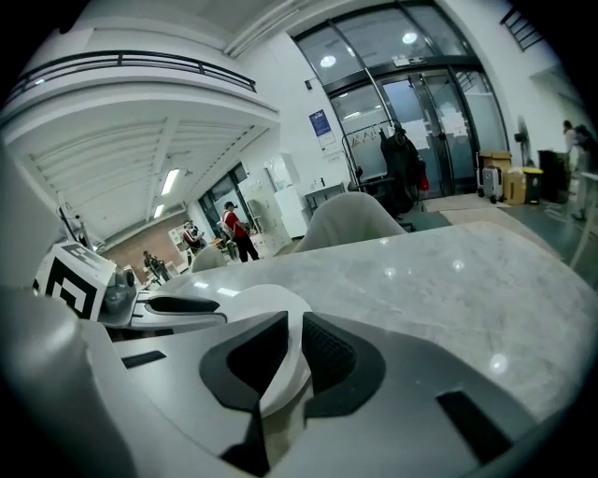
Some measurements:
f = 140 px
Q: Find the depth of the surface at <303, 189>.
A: 273.8 centimetres.
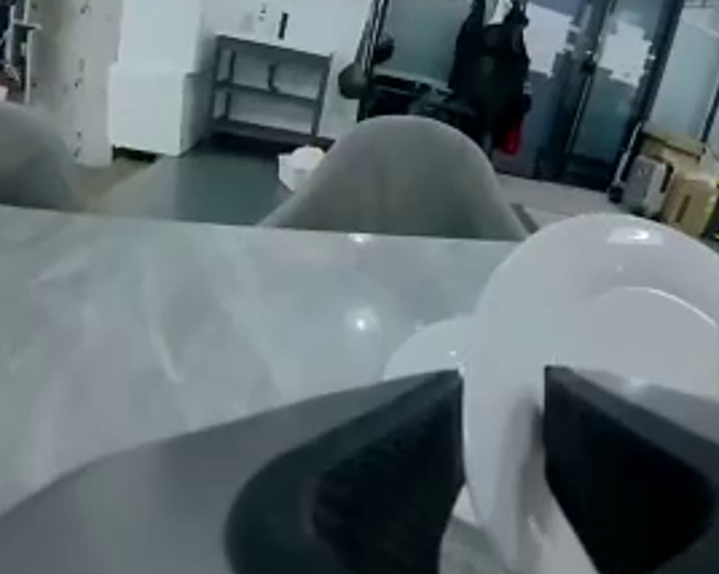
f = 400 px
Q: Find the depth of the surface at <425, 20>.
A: 243.4 centimetres.
